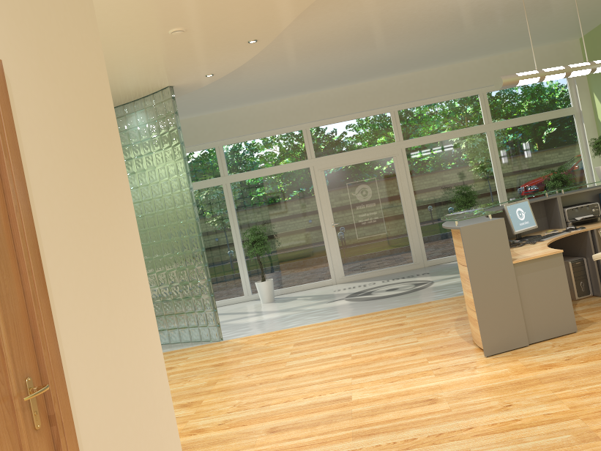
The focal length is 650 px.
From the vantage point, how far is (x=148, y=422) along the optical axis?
2827 millimetres

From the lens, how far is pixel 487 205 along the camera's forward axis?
662 centimetres

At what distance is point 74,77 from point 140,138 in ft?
20.7

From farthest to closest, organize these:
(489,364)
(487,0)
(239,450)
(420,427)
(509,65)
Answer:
(509,65)
(487,0)
(489,364)
(239,450)
(420,427)

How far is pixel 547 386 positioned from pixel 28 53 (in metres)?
3.65

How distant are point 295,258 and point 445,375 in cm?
715

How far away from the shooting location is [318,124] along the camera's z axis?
1184 centimetres

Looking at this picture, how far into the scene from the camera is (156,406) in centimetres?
295

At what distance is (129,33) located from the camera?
596 cm

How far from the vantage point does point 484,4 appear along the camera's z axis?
7785mm

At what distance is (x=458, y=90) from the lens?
11516 millimetres

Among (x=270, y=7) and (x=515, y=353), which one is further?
(x=270, y=7)

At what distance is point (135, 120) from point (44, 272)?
23.1 ft

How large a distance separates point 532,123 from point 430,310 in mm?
5515

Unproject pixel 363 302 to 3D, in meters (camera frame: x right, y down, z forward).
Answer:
(0.89, 1.09, 9.20)

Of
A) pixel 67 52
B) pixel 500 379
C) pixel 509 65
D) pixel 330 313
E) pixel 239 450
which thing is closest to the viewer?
pixel 67 52

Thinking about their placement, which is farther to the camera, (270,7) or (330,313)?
(330,313)

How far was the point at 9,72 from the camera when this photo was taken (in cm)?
218

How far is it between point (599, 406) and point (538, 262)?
177 cm

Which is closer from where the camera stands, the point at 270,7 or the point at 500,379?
the point at 500,379

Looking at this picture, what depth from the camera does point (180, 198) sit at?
8584mm

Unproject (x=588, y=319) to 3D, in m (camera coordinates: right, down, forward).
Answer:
(2.58, 0.84, 5.74)

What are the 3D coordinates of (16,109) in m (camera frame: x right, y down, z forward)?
(-0.94, -0.38, 2.18)
